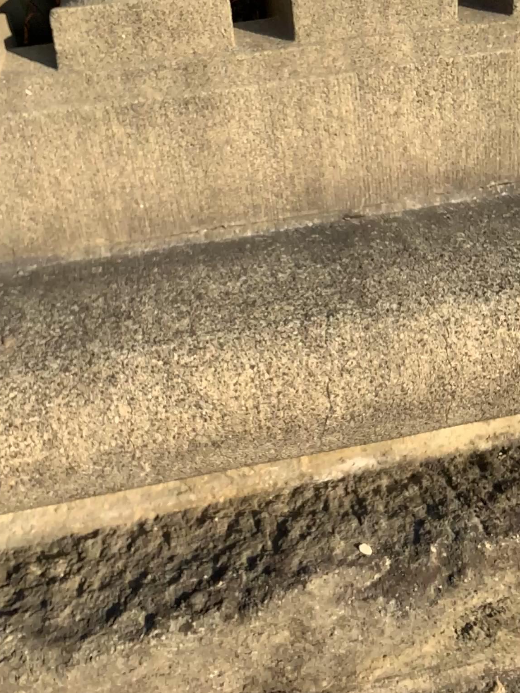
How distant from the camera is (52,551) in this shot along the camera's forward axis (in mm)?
820

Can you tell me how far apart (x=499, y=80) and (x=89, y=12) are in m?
0.46

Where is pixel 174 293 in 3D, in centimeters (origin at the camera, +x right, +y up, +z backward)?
(-9, 5, -75)

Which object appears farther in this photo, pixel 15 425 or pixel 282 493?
pixel 282 493

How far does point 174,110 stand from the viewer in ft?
2.55

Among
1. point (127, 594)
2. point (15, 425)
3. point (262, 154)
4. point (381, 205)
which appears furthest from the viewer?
point (381, 205)

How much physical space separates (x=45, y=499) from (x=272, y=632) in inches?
11.1

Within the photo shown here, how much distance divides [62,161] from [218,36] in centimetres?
22

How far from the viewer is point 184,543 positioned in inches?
31.8

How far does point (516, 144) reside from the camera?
0.85m

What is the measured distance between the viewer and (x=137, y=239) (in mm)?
838

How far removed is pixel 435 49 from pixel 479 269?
0.27 metres

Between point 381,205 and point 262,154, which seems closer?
point 262,154

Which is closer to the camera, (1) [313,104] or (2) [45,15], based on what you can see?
(1) [313,104]

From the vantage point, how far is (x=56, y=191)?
79 cm

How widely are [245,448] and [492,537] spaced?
11.8 inches

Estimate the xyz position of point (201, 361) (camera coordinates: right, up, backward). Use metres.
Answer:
(-0.05, -0.01, -0.67)

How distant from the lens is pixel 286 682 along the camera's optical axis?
2.78 ft

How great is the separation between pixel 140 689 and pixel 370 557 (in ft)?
0.89

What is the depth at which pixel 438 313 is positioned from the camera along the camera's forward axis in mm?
683

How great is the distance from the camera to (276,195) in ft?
2.75

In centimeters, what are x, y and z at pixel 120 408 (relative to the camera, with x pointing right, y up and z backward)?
(-12, -5, -65)

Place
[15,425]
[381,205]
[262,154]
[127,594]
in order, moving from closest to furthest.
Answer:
[15,425]
[127,594]
[262,154]
[381,205]
